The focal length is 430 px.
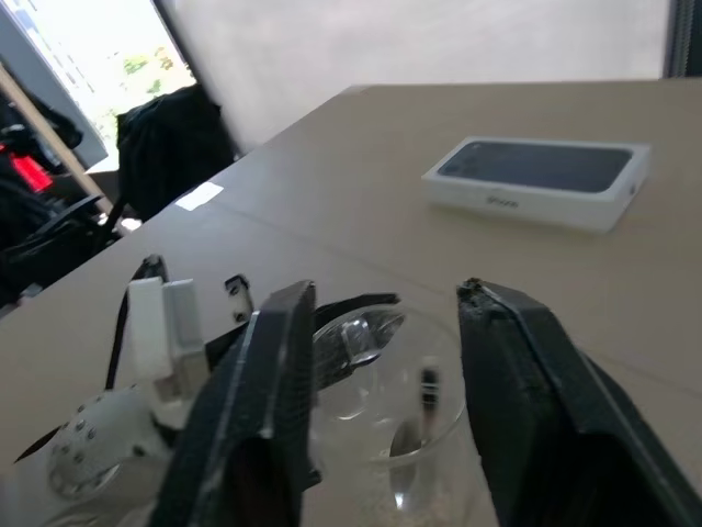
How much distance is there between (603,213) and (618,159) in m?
0.061

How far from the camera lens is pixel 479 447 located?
0.261 ft

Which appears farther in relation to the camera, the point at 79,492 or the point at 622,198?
the point at 622,198

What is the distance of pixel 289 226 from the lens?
520mm

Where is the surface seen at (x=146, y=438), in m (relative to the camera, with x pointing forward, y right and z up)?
(0.191, -0.089, -0.078)

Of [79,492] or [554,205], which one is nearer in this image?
[79,492]

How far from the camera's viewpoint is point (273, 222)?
21.50 inches

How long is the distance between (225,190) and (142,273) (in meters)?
0.523

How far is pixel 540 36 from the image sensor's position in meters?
0.738

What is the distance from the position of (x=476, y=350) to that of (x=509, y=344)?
0.013m

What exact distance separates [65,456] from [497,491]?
0.662ft

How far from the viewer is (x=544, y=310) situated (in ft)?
0.250

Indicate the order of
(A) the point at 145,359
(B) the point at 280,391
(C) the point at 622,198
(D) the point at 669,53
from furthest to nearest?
(D) the point at 669,53
(C) the point at 622,198
(A) the point at 145,359
(B) the point at 280,391

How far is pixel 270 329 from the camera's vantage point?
7.3 centimetres

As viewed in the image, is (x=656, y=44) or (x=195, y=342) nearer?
(x=195, y=342)

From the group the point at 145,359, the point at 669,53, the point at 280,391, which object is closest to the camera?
the point at 280,391

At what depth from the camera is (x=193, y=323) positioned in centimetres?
16.8

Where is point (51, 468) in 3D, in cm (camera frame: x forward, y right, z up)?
(19.5, -13.4, -9.3)

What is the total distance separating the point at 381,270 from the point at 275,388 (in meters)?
0.339

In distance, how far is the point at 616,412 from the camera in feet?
0.198

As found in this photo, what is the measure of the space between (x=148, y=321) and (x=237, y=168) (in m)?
0.643

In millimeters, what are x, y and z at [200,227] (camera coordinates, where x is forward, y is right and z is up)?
(620, -208, 50)

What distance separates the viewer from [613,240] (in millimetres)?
329
